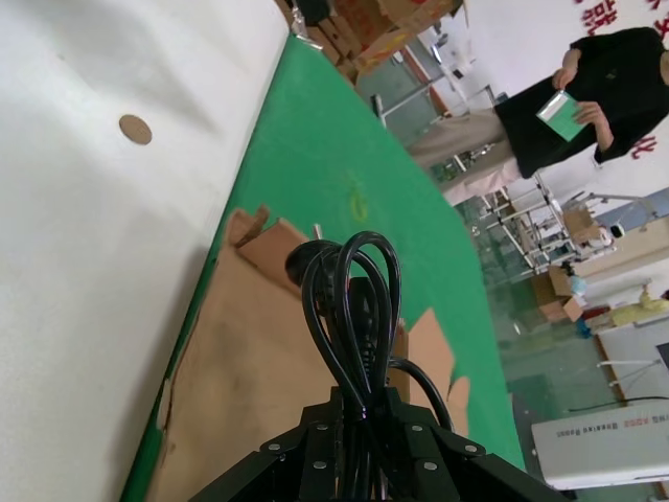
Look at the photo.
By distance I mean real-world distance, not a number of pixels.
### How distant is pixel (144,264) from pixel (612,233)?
19.1 ft.

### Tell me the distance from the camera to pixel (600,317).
18.0 ft.

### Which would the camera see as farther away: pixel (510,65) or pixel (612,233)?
Pixel (612,233).

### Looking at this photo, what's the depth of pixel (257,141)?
1.4 ft.

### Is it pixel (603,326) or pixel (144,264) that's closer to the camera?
Pixel (144,264).

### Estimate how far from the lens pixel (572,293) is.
15.1 ft.

